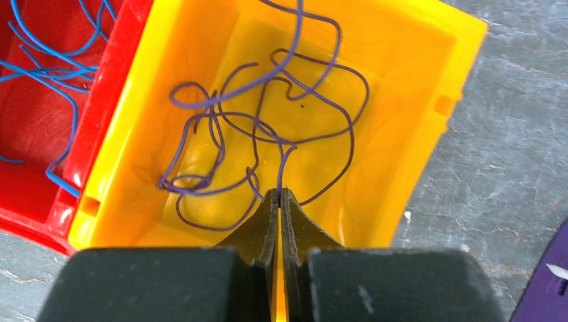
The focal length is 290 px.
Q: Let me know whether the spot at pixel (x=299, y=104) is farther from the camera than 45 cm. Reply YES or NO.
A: NO.
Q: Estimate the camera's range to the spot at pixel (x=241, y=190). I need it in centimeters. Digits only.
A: 18.9
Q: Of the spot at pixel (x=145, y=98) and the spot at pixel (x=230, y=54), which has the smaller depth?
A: spot at pixel (x=145, y=98)
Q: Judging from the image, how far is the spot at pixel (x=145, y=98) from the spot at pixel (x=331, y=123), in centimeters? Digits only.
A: 11.4
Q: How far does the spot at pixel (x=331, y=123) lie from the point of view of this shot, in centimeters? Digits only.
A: 18.6
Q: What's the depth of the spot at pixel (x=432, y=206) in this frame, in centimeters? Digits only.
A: 19.7
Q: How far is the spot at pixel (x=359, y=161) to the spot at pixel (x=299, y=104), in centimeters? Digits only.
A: 5.1
